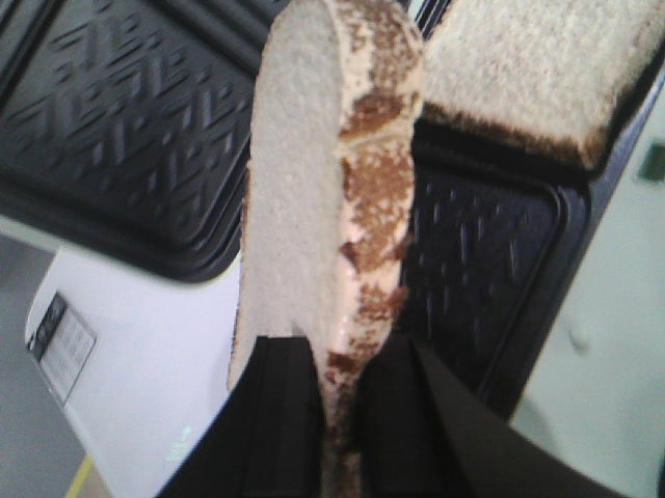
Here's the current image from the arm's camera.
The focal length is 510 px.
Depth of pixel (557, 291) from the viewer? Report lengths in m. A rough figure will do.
Around 0.19 meters.
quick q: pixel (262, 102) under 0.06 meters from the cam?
No.
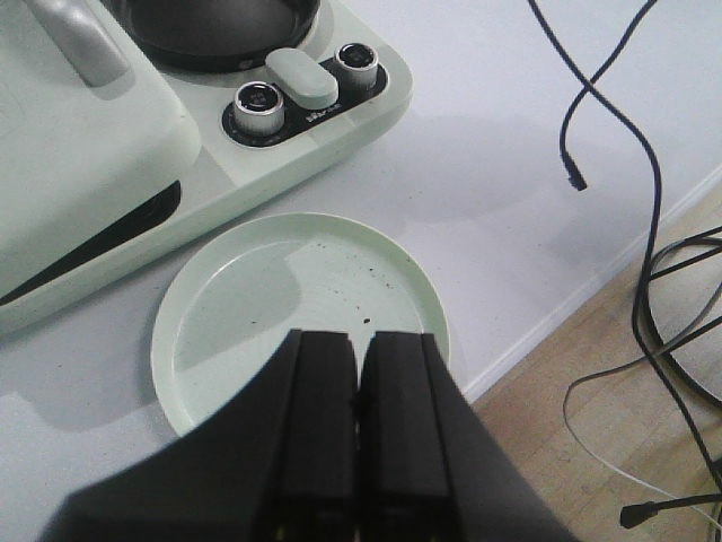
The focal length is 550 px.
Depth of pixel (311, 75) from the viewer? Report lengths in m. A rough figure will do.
Around 0.36 meters.
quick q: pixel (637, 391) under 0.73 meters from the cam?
No.
